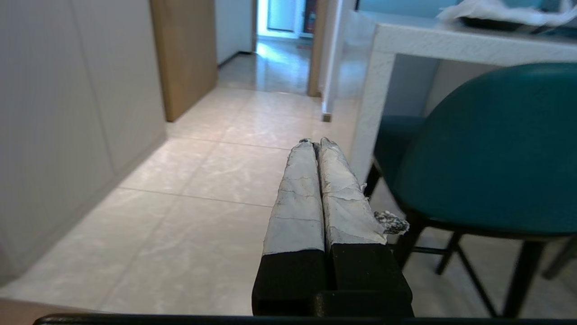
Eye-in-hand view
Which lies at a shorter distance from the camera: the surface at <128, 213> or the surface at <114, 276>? the surface at <114, 276>
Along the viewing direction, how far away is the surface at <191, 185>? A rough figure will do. approx. 1.5 m
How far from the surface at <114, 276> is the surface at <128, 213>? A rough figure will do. approx. 0.3 m
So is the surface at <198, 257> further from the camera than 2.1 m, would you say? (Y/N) N
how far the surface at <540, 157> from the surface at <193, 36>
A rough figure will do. approx. 2.4 m
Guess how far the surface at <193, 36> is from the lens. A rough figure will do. approx. 2.3 m
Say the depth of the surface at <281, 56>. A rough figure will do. approx. 4.6 m
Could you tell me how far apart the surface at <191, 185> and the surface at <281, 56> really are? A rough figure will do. approx. 3.6 m
